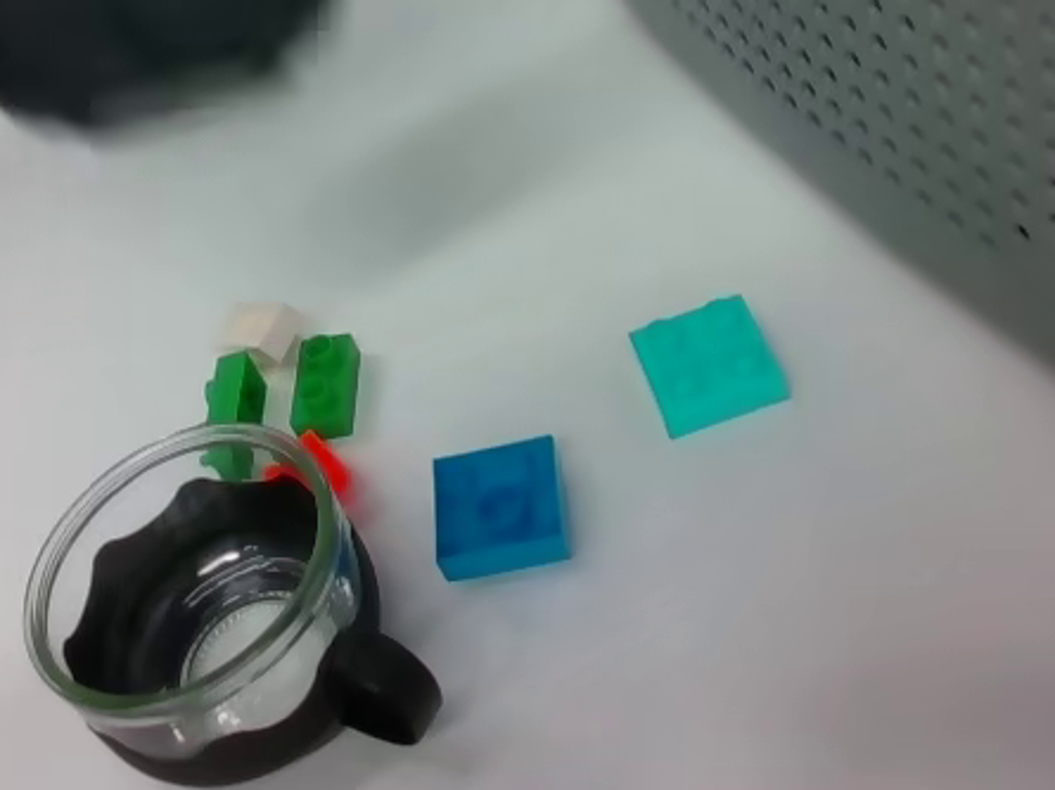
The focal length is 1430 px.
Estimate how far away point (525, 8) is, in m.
0.531
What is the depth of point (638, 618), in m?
0.335
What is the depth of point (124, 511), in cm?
35.7
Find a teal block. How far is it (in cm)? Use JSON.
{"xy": [712, 368], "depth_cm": 36.8}
